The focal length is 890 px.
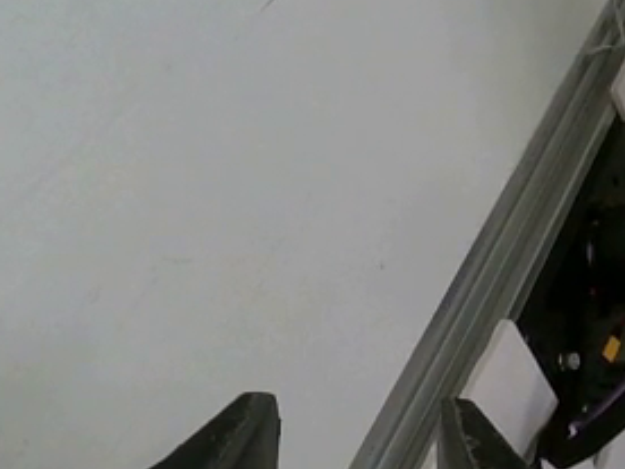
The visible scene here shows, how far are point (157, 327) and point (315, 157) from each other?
0.343 ft

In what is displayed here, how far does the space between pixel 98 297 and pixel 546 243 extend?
27.6 cm

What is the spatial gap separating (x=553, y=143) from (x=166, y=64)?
0.887 feet

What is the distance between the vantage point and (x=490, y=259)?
451 mm

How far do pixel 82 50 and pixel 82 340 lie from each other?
0.303ft

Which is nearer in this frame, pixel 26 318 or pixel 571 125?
pixel 26 318

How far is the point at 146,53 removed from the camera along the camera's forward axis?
314mm

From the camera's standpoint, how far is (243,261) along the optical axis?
33.4cm

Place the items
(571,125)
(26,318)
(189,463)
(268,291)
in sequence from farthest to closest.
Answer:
(571,125)
(268,291)
(26,318)
(189,463)

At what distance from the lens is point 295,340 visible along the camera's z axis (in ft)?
1.145

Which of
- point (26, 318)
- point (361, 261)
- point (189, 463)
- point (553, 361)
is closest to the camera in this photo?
point (189, 463)

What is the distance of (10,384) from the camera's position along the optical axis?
26.5cm

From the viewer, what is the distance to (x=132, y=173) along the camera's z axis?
0.998 ft

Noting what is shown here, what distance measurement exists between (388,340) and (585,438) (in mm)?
133

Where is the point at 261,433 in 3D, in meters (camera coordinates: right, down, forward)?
(-0.008, 0.032, 0.144)

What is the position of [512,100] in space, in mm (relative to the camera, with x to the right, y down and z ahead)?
(110, -72, 485)

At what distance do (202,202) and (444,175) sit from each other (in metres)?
0.152

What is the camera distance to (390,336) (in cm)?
39.0

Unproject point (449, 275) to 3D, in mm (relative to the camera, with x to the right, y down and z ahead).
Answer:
(66, 20, 427)

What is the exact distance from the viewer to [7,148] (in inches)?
10.78

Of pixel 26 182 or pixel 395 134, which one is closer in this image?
pixel 26 182

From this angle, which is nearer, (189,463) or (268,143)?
(189,463)

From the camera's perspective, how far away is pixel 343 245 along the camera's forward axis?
1.230 ft
